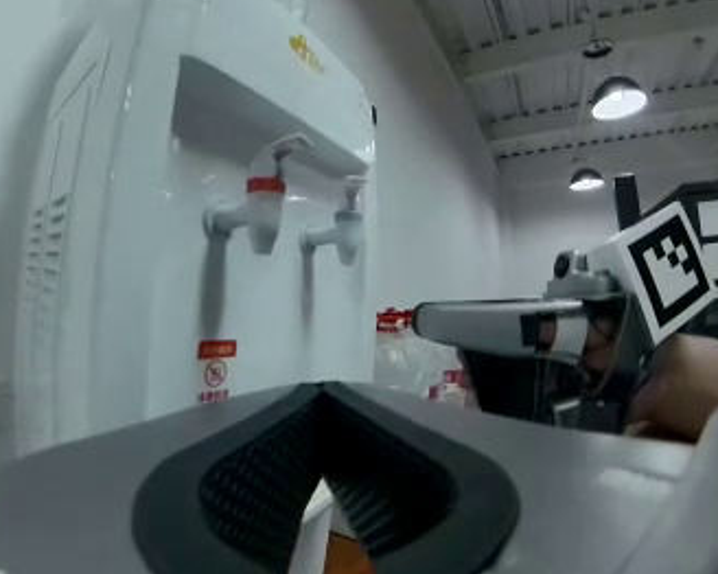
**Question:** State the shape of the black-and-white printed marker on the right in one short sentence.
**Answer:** The printed marker is square.

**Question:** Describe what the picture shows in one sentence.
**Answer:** A gripper's dark fingertips are in front of a white water dispenser with two taps, while a hand and another device with a black-and-white marker appear on the right under hanging ceiling lamps.

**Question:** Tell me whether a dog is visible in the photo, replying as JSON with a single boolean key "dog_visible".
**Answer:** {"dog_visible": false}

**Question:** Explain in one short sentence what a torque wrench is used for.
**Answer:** A torque wrench is used to tighten a bolt or nut to a specific torque.

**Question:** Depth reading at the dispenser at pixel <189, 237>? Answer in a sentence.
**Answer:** The camera is 0.20 m from the dispenser at pixel <189, 237>.

